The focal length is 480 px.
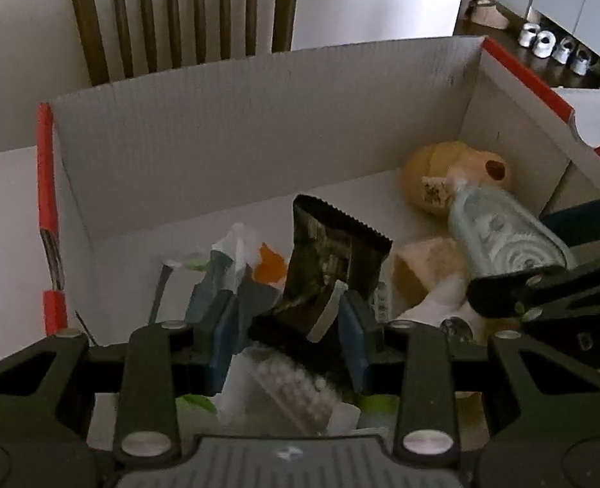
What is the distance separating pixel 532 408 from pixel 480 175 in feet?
0.715

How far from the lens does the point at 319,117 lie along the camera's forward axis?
0.919 ft

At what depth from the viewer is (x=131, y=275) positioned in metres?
0.272

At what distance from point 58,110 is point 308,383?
0.570ft

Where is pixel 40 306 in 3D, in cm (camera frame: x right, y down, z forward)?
(-15.3, 4.1, 25.4)

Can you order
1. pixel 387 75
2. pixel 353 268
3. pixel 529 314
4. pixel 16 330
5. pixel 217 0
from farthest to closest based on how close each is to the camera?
1. pixel 217 0
2. pixel 387 75
3. pixel 16 330
4. pixel 353 268
5. pixel 529 314

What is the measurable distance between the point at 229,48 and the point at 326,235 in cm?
84.8

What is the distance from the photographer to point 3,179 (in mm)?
313

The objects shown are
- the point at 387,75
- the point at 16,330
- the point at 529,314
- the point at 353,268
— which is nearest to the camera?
the point at 529,314

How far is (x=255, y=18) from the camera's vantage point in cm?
90.0

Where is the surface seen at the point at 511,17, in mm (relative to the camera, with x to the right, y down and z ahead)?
(1192, -1220, 2270)

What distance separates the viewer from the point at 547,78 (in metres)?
2.033

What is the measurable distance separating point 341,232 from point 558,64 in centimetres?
248.5

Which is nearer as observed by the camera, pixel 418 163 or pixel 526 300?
pixel 526 300

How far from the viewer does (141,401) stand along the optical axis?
0.074 metres

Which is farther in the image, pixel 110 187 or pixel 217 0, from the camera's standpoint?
pixel 217 0

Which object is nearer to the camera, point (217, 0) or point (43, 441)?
point (43, 441)

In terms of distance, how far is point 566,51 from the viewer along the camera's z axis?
2055mm

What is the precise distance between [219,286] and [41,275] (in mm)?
141

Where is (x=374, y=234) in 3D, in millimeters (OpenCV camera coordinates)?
(36, -5, 232)

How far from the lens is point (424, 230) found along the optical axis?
312mm

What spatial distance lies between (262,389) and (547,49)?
2.537m

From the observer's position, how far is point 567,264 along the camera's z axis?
0.196 m
